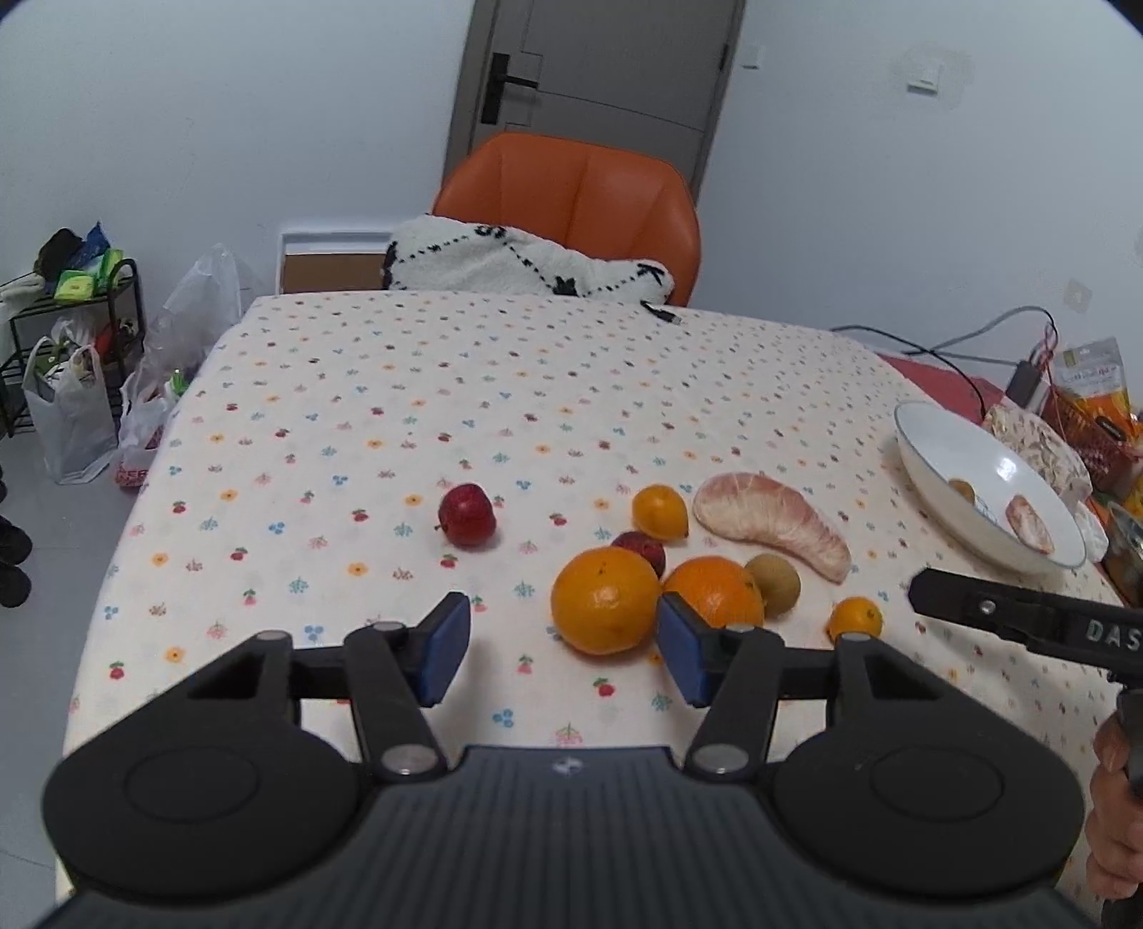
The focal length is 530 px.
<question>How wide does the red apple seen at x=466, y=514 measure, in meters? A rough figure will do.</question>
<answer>Probably around 0.02 m.</answer>
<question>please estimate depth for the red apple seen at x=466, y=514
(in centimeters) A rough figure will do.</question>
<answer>About 21 cm from the camera.</answer>
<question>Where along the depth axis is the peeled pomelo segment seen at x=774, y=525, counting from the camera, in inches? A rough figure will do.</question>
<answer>Around 10 in.</answer>
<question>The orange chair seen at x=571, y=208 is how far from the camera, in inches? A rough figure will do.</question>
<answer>That's 35 in.</answer>
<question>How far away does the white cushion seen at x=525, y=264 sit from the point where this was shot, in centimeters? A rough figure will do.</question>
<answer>Around 81 cm.</answer>
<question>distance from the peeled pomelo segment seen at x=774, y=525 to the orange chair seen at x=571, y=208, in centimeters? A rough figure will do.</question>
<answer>Around 84 cm, point to point.</answer>
